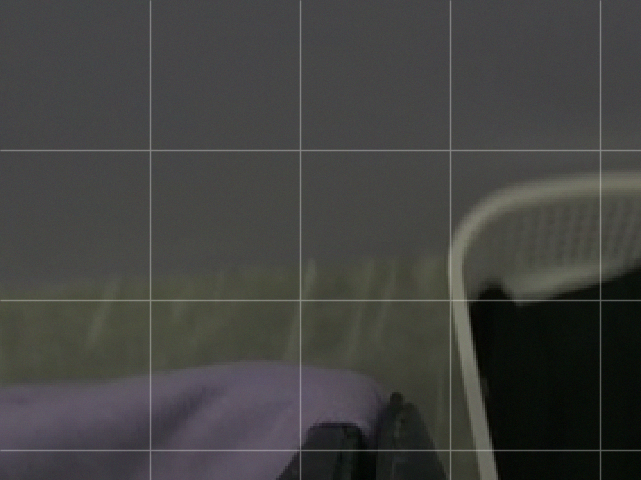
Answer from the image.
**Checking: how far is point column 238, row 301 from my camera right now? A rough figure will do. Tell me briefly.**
The camera depth at point column 238, row 301 is 0.69 meters.

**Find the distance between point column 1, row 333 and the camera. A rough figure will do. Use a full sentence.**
The distance from the camera to point column 1, row 333 is 0.69 meters.

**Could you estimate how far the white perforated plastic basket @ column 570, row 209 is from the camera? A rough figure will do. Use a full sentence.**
Seen from the camera, the white perforated plastic basket @ column 570, row 209 lies at a depth of 0.64 meters.

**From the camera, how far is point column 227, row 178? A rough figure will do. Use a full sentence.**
The picture puts point column 227, row 178 at a depth of 0.63 meters.

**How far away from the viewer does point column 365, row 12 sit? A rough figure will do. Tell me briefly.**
Point column 365, row 12 sits 0.53 meters from the camera.

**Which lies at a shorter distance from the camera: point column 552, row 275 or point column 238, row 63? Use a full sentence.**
Between point column 552, row 275 and point column 238, row 63, the one that comes first in depth is point column 238, row 63.

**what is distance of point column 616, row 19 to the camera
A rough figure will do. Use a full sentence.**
The estimated depth of point column 616, row 19 from the camera is 0.54 meters.

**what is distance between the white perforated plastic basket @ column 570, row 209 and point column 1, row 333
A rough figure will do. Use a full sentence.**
The segment joining the white perforated plastic basket @ column 570, row 209 and point column 1, row 333 has a length of 0.42 meters.

